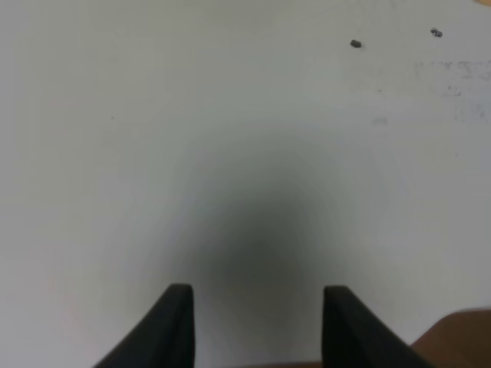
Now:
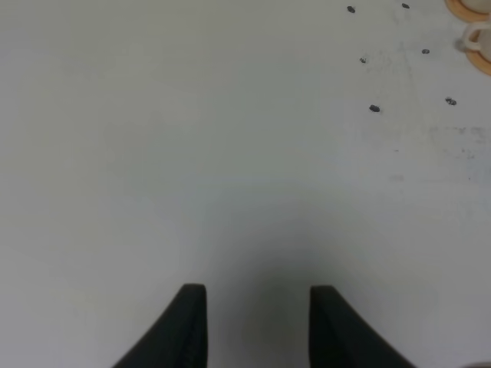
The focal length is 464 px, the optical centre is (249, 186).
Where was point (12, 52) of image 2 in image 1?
out of view
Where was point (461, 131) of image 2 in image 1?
[447, 66]
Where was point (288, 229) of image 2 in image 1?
[266, 182]
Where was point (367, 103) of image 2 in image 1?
[347, 38]
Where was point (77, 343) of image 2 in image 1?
[47, 315]
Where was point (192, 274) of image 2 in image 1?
[167, 236]
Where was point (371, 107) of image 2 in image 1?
[352, 43]
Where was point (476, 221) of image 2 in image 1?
[462, 163]
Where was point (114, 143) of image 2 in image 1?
[70, 94]
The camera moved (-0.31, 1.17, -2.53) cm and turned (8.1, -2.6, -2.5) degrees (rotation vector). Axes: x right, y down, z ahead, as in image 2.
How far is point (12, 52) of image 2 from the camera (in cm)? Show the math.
In image 1: out of view, so can't triangulate
Estimated depth ≈ 42.8 cm
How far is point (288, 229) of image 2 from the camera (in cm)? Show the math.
In image 1: (266, 182)
Lens distortion: small
Corrected for the turn = (266, 182) rotated by (-8.1, 2.6, 2.5) degrees = (286, 249)
Disparity in y = 249 - 229 = 20 px
Pixels from centre = 249 - 186 = 63 px
Depth = (focal length × move down - pixels from centre × move ahead) / disparity = (464 × 1.17 - 63 × (-2.53)) / 20 = (542.88 - (-159.39)) / 20 = 702.27 / 20 = 35.1 cm
